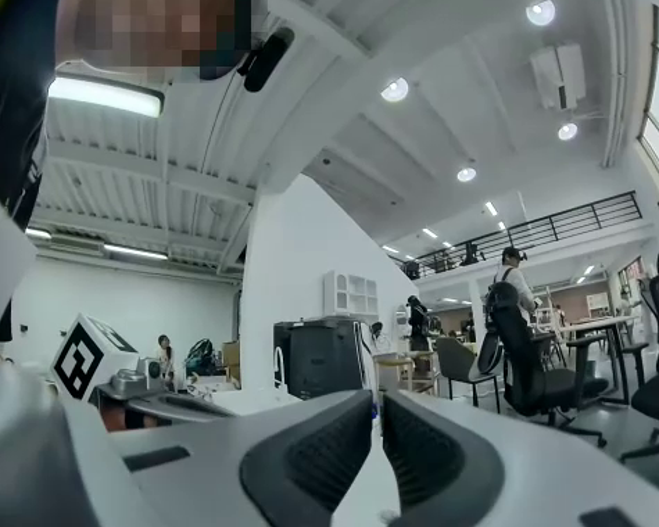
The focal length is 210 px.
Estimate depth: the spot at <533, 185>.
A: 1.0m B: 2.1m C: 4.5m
C
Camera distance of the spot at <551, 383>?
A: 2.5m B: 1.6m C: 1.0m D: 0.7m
D
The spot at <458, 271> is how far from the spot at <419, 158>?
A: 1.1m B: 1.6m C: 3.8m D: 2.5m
C
